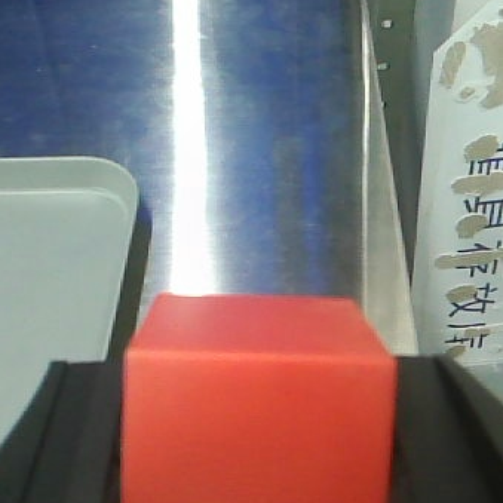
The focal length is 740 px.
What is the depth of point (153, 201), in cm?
38.3
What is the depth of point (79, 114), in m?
0.439
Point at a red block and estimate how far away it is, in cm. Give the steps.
Position in the image: (258, 435)
Endpoints: (121, 441), (393, 445)
Span in pixels = √((393 - 121)² + (445 - 441)²) = 272 px
Actual span ≈ 3.3 cm
Depth = focal length × actual span / span in pixels = 740 × 3.3 / 272 = 9.0 cm
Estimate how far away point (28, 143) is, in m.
0.425
